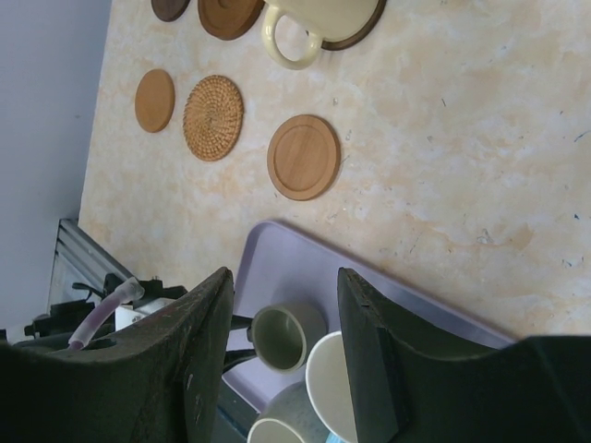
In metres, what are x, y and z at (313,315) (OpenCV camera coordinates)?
(0.018, 0.092, 0.367)

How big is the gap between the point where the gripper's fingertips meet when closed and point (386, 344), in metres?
0.077

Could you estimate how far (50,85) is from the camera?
622mm

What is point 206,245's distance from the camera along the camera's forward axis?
18.98 inches

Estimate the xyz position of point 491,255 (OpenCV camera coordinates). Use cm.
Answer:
(15.7, 2.4, 28.7)

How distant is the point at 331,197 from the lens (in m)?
0.369

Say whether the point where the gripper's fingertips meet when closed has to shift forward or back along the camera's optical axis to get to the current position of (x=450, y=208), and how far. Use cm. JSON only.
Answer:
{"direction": "forward", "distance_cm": 15.5}

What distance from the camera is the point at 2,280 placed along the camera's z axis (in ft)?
2.268

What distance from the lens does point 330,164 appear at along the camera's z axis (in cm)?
36.1

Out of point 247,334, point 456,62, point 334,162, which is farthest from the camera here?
point 247,334

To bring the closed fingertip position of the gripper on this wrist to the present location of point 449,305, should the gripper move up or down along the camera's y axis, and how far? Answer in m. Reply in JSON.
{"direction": "down", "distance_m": 0.049}

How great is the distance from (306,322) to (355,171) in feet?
0.508

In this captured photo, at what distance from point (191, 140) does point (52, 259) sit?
0.495 metres

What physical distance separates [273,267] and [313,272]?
0.175ft

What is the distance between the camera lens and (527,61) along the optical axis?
10.54 inches

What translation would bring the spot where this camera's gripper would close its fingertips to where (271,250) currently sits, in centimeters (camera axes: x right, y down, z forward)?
(-2.3, 0.9, 26.4)

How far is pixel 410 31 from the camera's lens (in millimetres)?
316

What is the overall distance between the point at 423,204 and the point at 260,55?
252 mm

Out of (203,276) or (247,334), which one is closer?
(247,334)

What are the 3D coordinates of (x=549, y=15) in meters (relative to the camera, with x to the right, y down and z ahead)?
(0.184, -0.152, 0.259)

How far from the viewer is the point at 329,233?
37.3cm

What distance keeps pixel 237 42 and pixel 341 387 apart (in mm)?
392

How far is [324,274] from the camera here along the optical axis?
375mm

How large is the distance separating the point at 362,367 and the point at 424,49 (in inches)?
11.81

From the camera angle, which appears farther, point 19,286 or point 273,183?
point 19,286

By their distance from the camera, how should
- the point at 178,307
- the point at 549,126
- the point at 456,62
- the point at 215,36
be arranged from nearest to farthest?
the point at 178,307 < the point at 549,126 < the point at 456,62 < the point at 215,36

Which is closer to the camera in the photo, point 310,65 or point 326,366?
point 326,366
